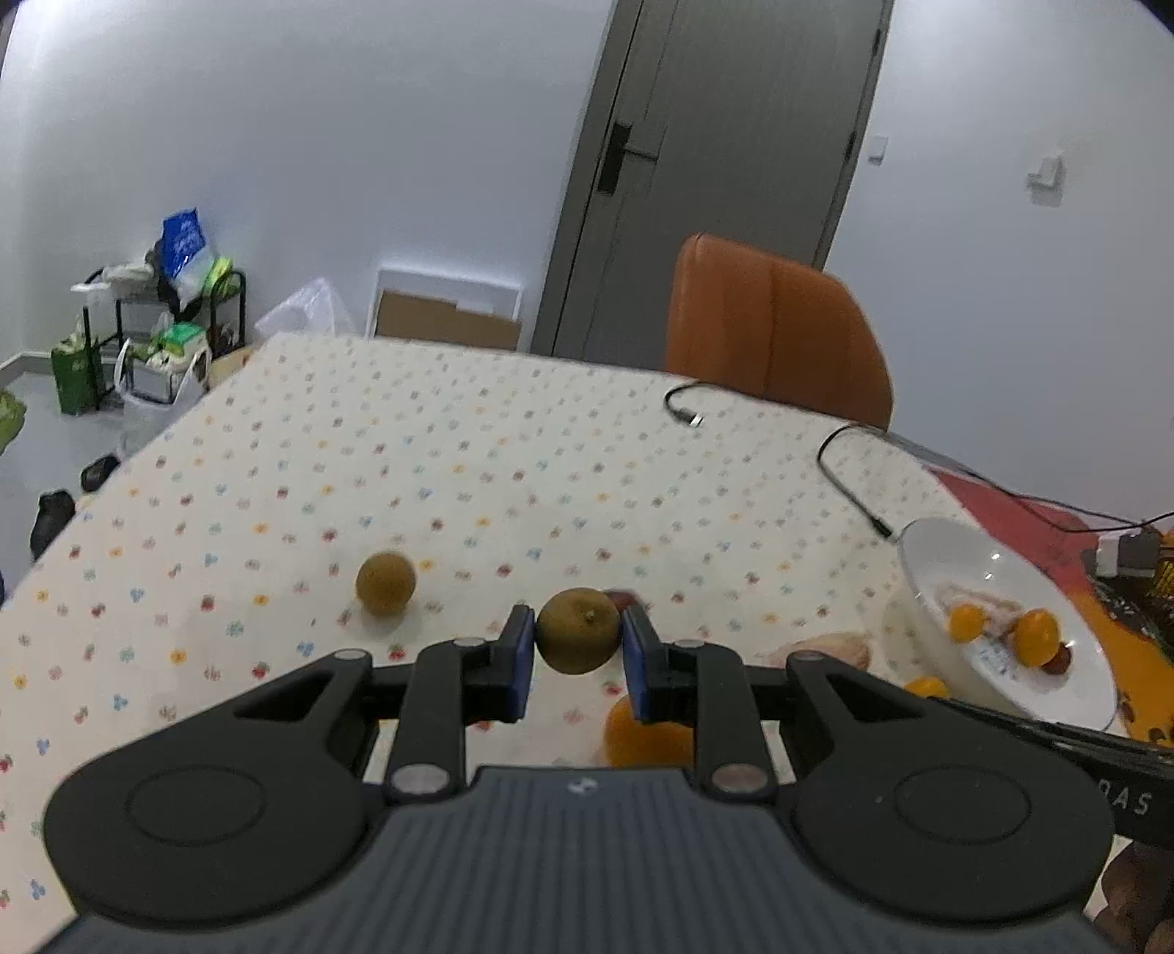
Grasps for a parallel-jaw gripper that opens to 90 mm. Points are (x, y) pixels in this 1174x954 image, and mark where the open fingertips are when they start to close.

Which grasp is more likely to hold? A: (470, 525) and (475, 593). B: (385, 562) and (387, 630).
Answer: B

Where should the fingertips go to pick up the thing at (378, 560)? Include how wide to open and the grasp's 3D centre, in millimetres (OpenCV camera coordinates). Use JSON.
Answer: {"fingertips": [[336, 564], [442, 626]], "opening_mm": 59, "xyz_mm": [-84, 44, 222]}

